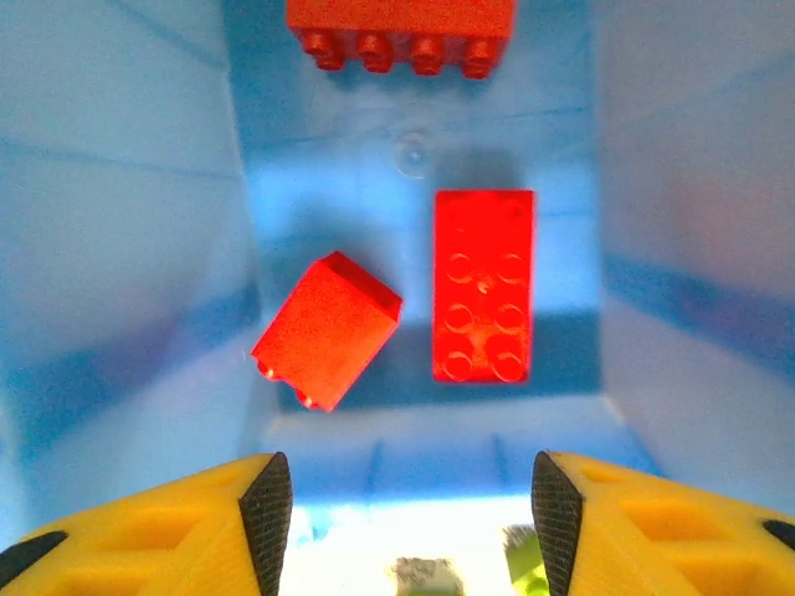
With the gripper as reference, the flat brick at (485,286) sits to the right.
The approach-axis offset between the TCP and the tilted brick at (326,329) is 6 cm.
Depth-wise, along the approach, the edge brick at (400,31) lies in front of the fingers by 8 cm.
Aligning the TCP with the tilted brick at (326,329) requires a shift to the left.
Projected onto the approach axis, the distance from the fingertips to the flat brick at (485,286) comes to 7 cm.
